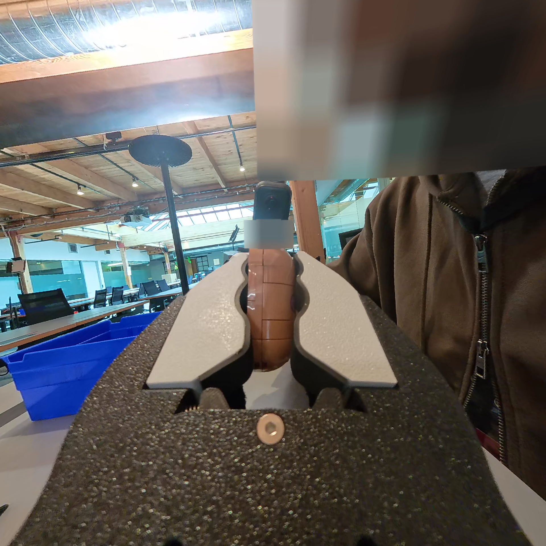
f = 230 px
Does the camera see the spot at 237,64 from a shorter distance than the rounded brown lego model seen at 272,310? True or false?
False.
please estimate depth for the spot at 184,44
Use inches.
72 inches, roughly.
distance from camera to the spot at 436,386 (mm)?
Depth: 62 millimeters.
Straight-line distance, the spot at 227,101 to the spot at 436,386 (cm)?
They're about 258 centimeters apart.
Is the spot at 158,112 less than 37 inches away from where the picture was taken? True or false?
False.
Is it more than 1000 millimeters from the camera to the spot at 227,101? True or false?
True.
